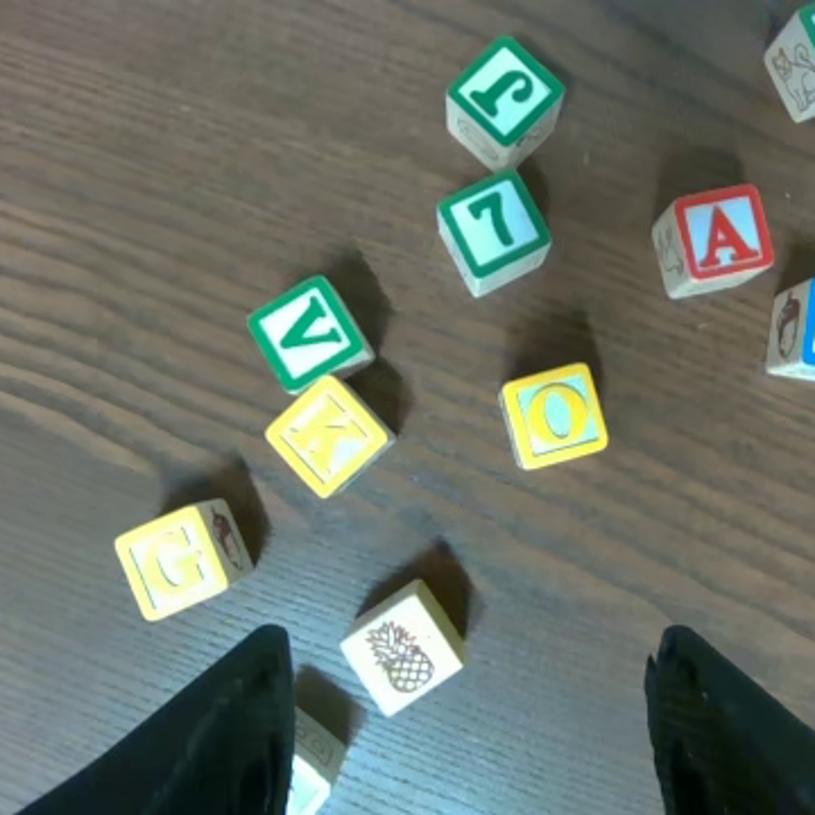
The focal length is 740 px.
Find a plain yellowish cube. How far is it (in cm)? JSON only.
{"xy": [184, 558], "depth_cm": 24.0}
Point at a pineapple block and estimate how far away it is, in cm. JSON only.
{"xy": [401, 646], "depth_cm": 23.8}
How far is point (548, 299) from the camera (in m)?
0.275
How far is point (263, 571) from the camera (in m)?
0.270
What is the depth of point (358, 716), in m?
0.267
